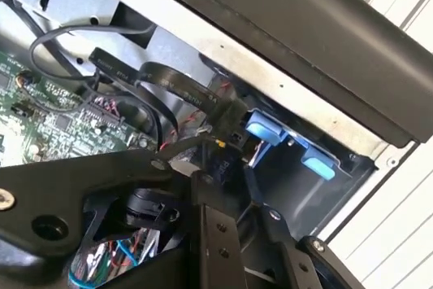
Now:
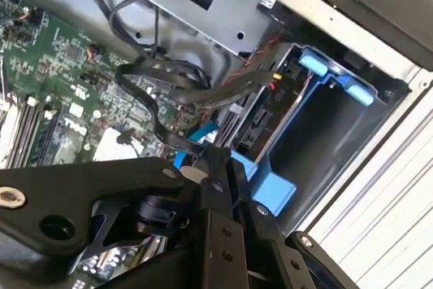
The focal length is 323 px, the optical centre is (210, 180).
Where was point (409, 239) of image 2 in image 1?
[378, 275]
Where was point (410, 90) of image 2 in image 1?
[377, 168]
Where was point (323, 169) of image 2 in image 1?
hidden
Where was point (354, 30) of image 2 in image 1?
[310, 100]
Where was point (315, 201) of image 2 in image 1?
hidden
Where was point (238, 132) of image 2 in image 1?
hidden
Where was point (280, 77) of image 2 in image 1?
[224, 145]
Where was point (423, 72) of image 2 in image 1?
[391, 148]
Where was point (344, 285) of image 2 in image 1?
on the gripper
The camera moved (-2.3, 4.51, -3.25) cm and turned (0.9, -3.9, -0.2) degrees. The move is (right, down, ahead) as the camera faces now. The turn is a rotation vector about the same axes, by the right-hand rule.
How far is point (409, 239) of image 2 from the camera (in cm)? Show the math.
Same point in image 1: (378, 275)
Lens distortion: small
With the camera's turn undone = (378, 275) rotated by (-0.9, 3.9, 0.2) degrees = (408, 285)
Parallax in y = 285 − 239 = 46 px
Pixels from centre = 285 − 180 = 105 px
Depth = (focal length × move down − pixels from centre × move ahead) / parallax = (323 × 4.51 − 105 × (-3.25)) / 46 = (1456.73 − (-341.25)) / 46 = 1797.98 / 46 = 39.1 cm
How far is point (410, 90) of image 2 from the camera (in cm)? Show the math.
Same point in image 1: (377, 168)
Lens distortion: small
With the camera's turn undone = (377, 168) rotated by (-0.9, 3.9, 0.2) degrees = (406, 173)
Parallax in y = 173 − 90 = 83 px
Pixels from centre = 173 − 180 = -7 px
Depth = (focal length × move down − pixels from centre × move ahead) / parallax = (323 × 4.51 − (-7) × (-3.25)) / 83 = (1456.73 − 22.75) / 83 = 1433.98 / 83 = 17.3 cm
